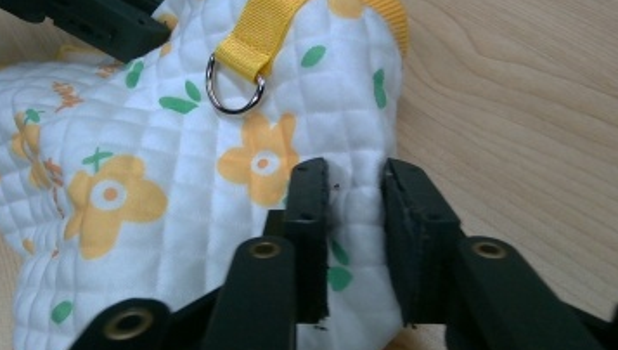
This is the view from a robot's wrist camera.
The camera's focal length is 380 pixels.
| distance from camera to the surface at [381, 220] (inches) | 3.5 |
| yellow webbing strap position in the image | [272, 14] |
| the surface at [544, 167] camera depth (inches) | 5.2 |
